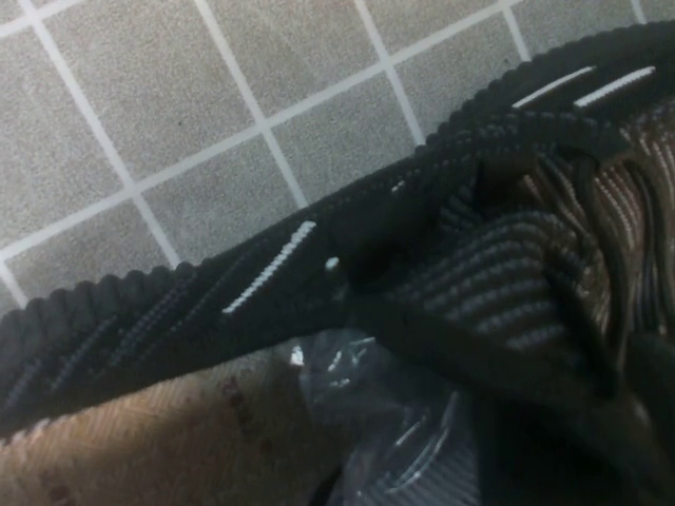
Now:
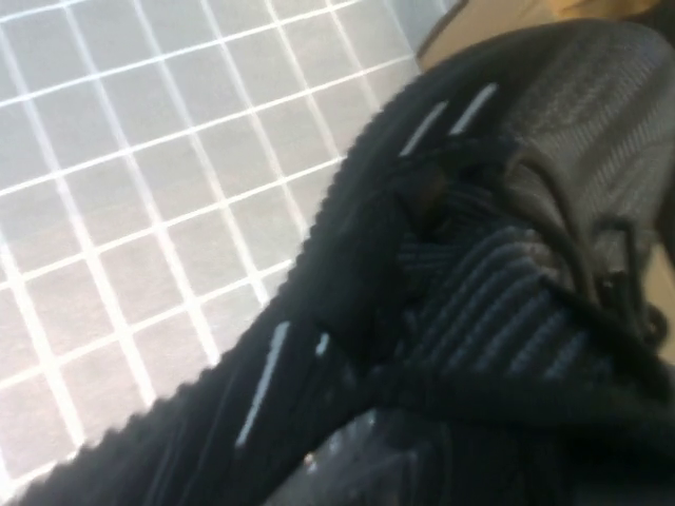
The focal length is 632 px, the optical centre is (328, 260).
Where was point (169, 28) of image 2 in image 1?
out of view
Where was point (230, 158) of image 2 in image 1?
out of view
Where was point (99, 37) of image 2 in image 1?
out of view
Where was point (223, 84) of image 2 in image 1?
out of view
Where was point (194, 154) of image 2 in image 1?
out of view
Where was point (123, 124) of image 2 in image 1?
out of view
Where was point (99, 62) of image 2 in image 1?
out of view
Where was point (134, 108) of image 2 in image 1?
out of view
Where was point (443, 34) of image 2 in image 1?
out of view
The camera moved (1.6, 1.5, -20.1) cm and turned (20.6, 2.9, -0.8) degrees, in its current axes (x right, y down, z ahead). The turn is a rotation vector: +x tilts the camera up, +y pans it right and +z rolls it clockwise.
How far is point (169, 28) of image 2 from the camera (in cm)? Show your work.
In image 1: out of view, so can't triangulate
Depth by eye: about 39.3 cm
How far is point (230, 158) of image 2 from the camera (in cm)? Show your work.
In image 1: out of view, so can't triangulate
Depth by eye: about 38.6 cm
